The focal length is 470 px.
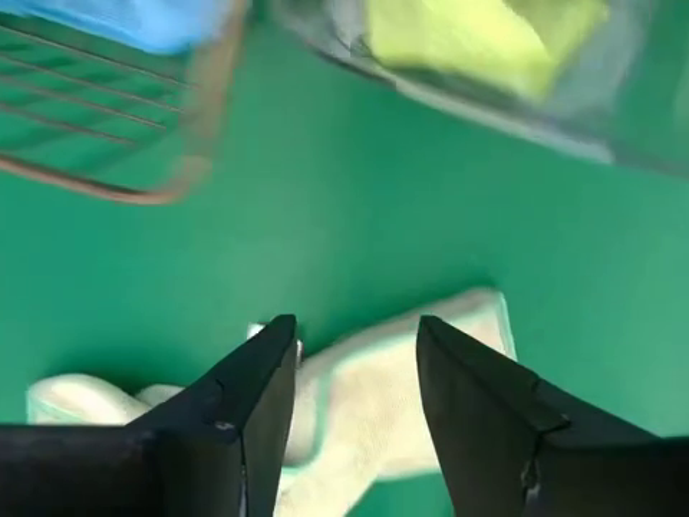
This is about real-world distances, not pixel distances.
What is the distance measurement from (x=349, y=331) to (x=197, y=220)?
0.109 metres

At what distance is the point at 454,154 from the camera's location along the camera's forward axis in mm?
245

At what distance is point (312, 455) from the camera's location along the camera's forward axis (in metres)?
0.262

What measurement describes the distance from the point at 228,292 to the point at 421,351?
18.3 cm

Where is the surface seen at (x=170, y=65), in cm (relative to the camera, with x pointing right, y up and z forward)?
(-9.0, 9.9, 23.2)

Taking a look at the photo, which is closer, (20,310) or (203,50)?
(203,50)

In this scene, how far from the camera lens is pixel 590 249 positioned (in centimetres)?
26.0

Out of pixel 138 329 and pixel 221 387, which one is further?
pixel 138 329

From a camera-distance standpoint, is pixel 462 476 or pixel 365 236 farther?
pixel 365 236

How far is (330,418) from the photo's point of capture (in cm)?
26.2

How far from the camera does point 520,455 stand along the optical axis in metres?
0.064

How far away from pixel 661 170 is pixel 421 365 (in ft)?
0.699

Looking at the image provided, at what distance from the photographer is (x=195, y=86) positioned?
23.5 centimetres

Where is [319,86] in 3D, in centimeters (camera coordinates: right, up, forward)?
(-1.3, 8.7, 23.6)

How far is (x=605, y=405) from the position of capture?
292 mm

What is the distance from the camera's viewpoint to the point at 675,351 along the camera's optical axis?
279mm

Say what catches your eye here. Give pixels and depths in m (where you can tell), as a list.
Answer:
- pale green towel [379,391]: 0.265 m
- copper wire basket [62,121]

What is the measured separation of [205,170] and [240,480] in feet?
0.713
